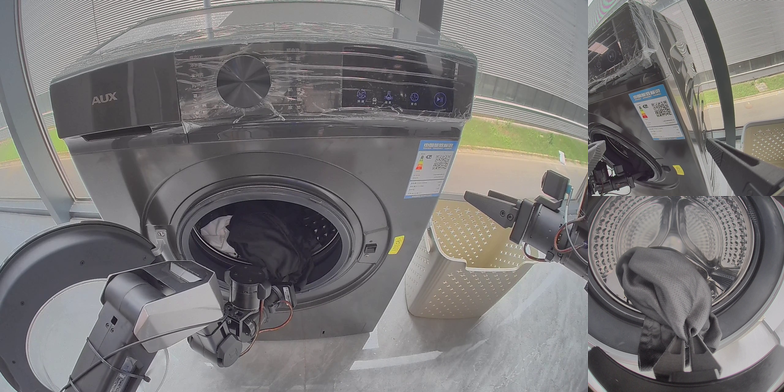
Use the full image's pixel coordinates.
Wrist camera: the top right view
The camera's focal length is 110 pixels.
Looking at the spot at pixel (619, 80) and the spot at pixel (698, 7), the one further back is the spot at pixel (698, 7).
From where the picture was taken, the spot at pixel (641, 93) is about 158 mm away.
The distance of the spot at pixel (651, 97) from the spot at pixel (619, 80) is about 58 mm.
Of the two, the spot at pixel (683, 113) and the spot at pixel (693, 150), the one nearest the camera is the spot at pixel (683, 113).
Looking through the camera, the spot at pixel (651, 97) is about 159 mm away.
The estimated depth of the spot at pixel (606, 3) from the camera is 500 mm.
